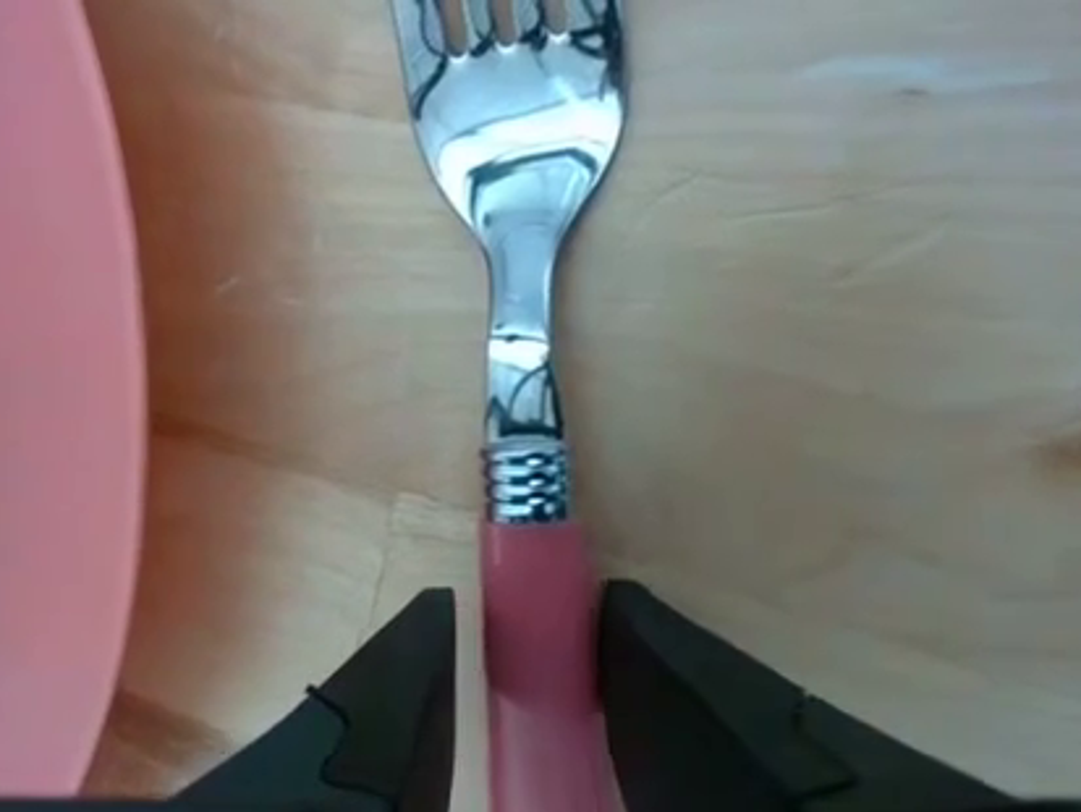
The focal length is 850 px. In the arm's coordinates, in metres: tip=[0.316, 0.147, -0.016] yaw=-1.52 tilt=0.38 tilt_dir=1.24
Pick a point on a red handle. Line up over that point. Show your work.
Red handle: at (553, 776)
Going straight down, the gripper lands at: (525, 618)
Gap right in the image: about 0.007 m
Gap up in the image: about -0.013 m
Image right, in the arm's axes = (cos(yaw), sin(yaw)) = (cos(-1.52), sin(-1.52)) = (0.051, -0.999)
Image up, in the arm's axes = (-sin(yaw), cos(yaw)) = (0.999, 0.051)
Move = gap right * image right + gap up * image up = 0.007 * (0.051, -0.999) + (-0.013) * (0.999, 0.051) = (-0.013, -0.008) m
New position = tip + move = (0.316, 0.147) + (-0.013, -0.008) = (0.303, 0.139) m
Distance to move = sqrt((-0.013)^2 + (-0.008)^2) = 0.015 m
Lined up to begin with (within 0.02 m)? 0.015 < 0.02, so yes
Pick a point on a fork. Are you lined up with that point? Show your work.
Fork: at (519, 95)
Going straight down, the gripper lands at: (525, 618)
Gap right in the image: about 0.000 m
Gap up in the image: about 0.061 m
Image right, in the arm's axes = (cos(yaw), sin(yaw)) = (cos(-1.52), sin(-1.52)) = (0.051, -0.999)
Image up, in the arm's axes = (-sin(yaw), cos(yaw)) = (0.999, 0.051)
Move = gap right * image right + gap up * image up = 0.000 * (0.051, -0.999) + 0.061 * (0.999, 0.051) = (0.061, 0.003) m
New position = tip + move = (0.316, 0.147) + (0.061, 0.003) = (0.377, 0.150) m
Distance to move = sqrt(0.061^2 + 0.003^2) = 0.061 m
Lined up (within 0.02 m)? 0.061 >= 0.02, so no
